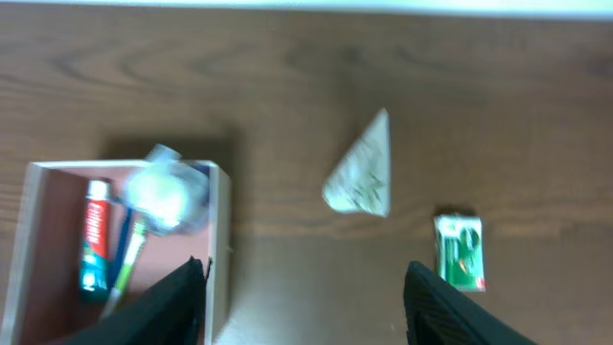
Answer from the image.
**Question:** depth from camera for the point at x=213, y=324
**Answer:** roughly 32.0 cm

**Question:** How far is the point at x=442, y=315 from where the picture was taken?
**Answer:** roughly 7.1 cm

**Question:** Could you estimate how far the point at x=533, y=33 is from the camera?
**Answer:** roughly 49.4 cm

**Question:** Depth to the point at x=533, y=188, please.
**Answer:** roughly 44.1 cm

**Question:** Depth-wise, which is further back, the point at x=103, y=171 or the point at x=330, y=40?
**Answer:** the point at x=330, y=40

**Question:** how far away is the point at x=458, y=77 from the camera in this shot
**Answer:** roughly 47.1 cm

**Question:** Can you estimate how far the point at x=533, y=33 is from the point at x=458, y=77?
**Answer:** roughly 15.7 cm

